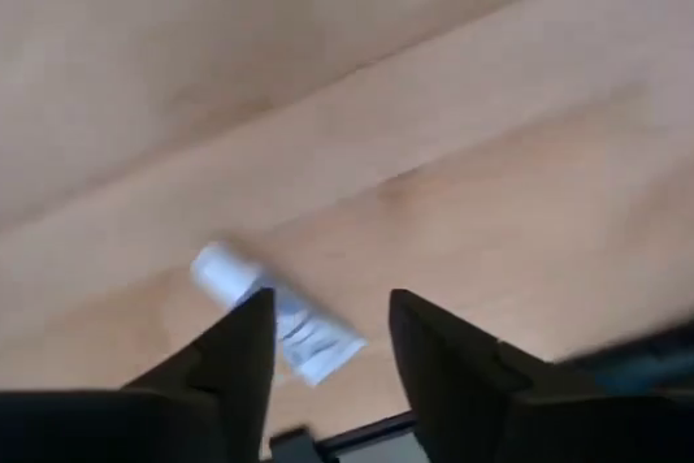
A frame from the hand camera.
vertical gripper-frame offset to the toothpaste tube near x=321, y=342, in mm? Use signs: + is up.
-77
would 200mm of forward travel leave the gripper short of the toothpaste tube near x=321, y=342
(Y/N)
N
